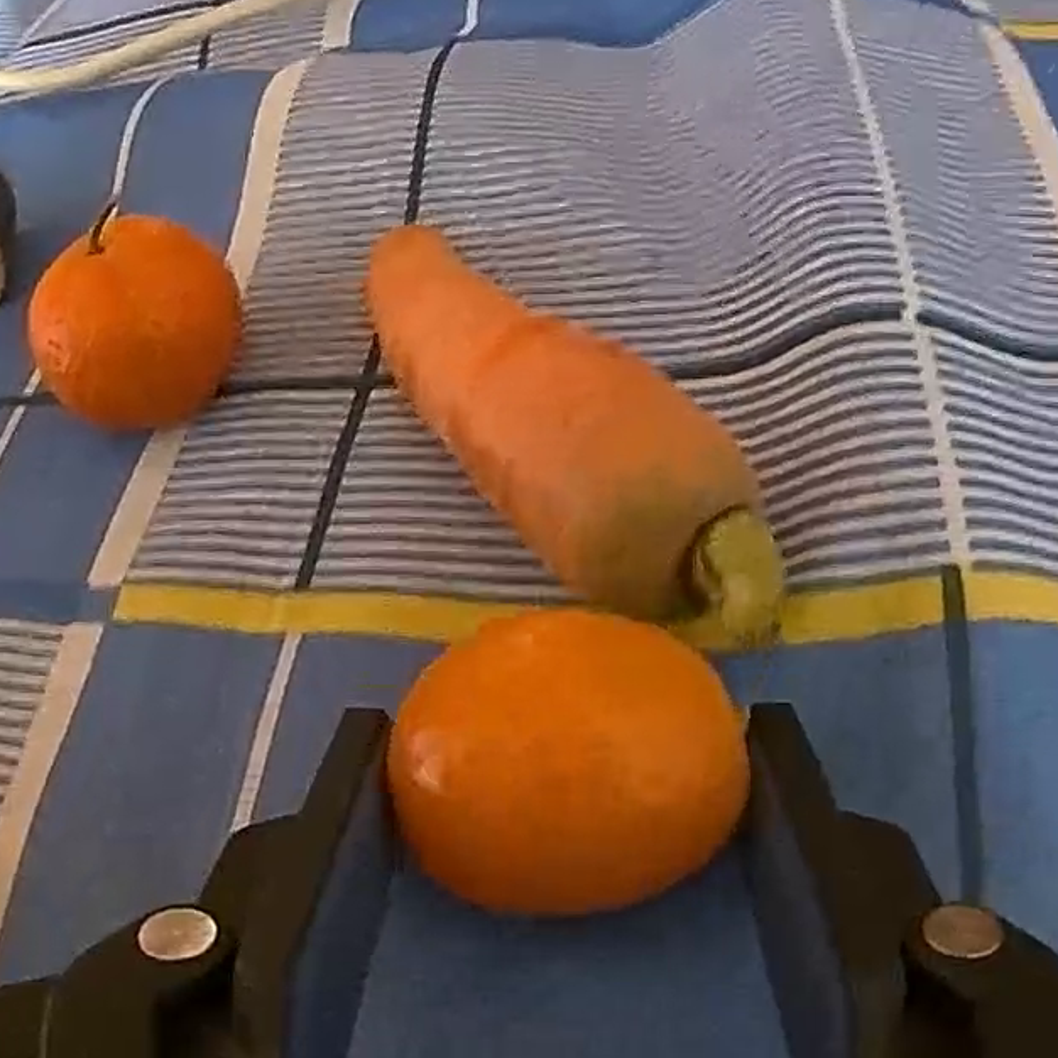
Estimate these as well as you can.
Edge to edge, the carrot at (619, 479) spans 2.8 centimetres.
